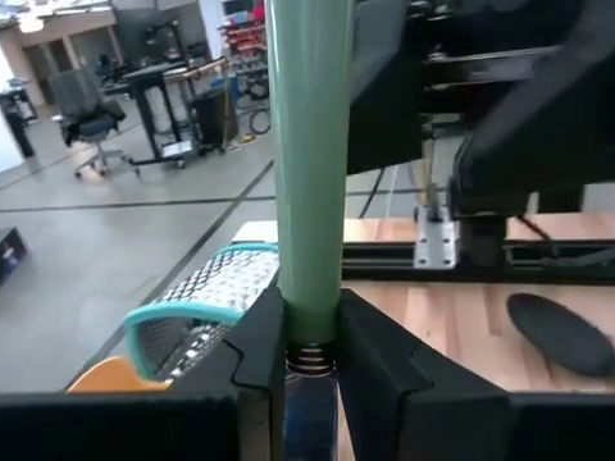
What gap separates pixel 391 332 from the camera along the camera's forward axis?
0.080m

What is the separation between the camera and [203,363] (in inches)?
2.58

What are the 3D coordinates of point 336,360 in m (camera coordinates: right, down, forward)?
(0.007, 0.030, 0.098)

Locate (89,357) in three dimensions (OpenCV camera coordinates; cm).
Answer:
(-102.8, 60.0, 185.7)

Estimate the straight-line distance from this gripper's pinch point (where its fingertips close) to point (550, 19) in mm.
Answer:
116

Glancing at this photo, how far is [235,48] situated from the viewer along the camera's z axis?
508.0cm

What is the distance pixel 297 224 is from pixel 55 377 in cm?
214.0

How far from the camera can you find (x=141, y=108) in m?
3.913

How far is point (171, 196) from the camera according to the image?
3505mm

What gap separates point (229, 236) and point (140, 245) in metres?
0.665

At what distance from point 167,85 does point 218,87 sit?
0.655 m

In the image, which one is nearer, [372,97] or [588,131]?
[588,131]

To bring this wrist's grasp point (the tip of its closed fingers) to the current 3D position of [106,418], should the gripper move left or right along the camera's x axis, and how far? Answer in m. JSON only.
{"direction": "left", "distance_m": 0.018}

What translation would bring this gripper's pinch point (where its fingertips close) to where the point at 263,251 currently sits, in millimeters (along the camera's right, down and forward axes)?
(-57, 6, 411)

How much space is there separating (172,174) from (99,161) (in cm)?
139.9

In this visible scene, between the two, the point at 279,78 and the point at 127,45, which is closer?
the point at 279,78

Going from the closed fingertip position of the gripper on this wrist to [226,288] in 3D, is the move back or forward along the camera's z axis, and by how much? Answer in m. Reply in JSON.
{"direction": "forward", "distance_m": 0.304}

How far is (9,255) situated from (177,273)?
1.402 metres

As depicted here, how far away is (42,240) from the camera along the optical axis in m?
3.164

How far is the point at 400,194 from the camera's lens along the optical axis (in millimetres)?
2825

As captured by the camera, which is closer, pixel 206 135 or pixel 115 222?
pixel 115 222

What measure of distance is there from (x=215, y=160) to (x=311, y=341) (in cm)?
425.2

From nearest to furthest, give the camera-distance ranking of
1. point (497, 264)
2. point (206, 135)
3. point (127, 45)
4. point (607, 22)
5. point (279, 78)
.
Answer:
point (279, 78)
point (607, 22)
point (497, 264)
point (127, 45)
point (206, 135)

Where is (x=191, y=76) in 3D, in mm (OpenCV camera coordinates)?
(-1153, -1531, 4034)

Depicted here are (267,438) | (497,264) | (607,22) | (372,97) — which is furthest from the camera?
(497,264)

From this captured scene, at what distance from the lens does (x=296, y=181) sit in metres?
0.084

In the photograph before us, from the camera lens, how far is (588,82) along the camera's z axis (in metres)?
0.091
